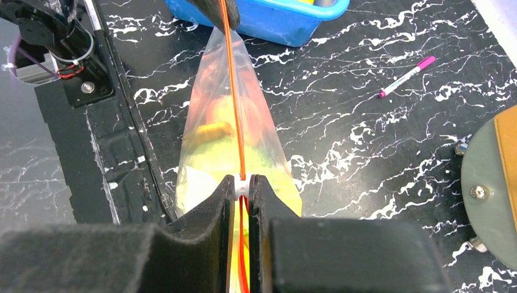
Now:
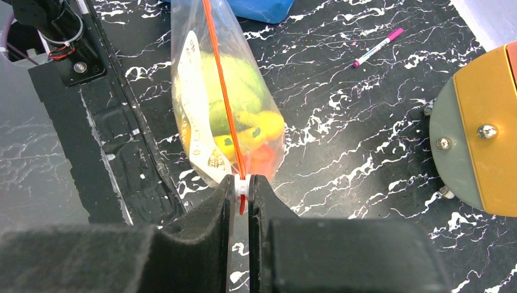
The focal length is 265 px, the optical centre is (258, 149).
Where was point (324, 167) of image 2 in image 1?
[342, 208]
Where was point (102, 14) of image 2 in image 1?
[115, 31]
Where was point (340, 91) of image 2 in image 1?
[363, 123]
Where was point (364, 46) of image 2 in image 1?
[392, 75]
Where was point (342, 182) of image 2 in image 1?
hidden
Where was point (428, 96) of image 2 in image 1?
[461, 132]
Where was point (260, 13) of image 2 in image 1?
[281, 35]
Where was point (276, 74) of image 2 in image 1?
[294, 102]
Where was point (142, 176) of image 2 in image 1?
[144, 208]
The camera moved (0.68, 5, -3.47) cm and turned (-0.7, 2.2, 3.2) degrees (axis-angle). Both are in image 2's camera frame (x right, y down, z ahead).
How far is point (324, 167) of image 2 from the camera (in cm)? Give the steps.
Match in image 1: (342, 208)
Lens distortion: small
Without the rotation = (342, 208) rotated by (0.7, -2.2, -3.2) degrees = (334, 200)
Shift in y = 200 - 167 = 33 px
Pixels from centre = 200 - 149 = 51 px
Depth = (focal length * move down - pixels from centre * move ahead) / shift = (265 * 5 - 51 * (-3.47)) / 33 = (1325 - (-176.97)) / 33 = 1501.97 / 33 = 45.5 cm
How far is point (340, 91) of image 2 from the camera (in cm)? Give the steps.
Match in image 1: (363, 123)
Lens distortion: small
Without the rotation = (363, 123) rotated by (0.7, -2.2, -3.2) degrees = (350, 115)
Shift in y = 115 - 91 = 24 px
Pixels from centre = 115 - 149 = -34 px
Depth = (focal length * move down - pixels from centre * move ahead) / shift = (265 * 5 - (-34) * (-3.47)) / 24 = (1325 - 117.98) / 24 = 1207.02 / 24 = 50.3 cm
